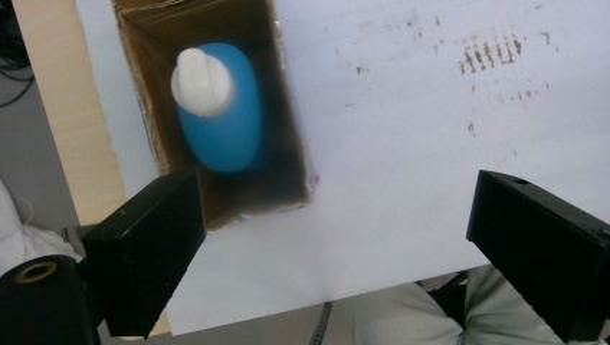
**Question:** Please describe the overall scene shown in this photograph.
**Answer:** The photograph looks down on a table covered with a white surface that bears some brown marks, where a blue bottle with a white cap sits inside an open cardboard box. Two black gripper fingers extend into the view from the sides. Part of a person wearing light-coloured trousers appears to be visible beyond the table's edge at the bottom.

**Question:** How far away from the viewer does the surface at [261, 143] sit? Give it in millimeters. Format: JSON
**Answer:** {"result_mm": 214}

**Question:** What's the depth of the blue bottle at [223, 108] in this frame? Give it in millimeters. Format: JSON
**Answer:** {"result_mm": 178}

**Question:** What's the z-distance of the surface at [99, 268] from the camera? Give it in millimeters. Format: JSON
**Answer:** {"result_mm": 64}

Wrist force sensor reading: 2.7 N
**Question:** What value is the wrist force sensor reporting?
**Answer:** The wrist force sensor is reporting 2.7 N.

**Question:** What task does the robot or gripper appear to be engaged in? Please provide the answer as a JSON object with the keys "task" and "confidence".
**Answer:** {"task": "picking up an item from an open box or placing it there", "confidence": "medium"}

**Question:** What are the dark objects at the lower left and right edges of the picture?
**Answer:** They appear to be the black fingers of the gripper.

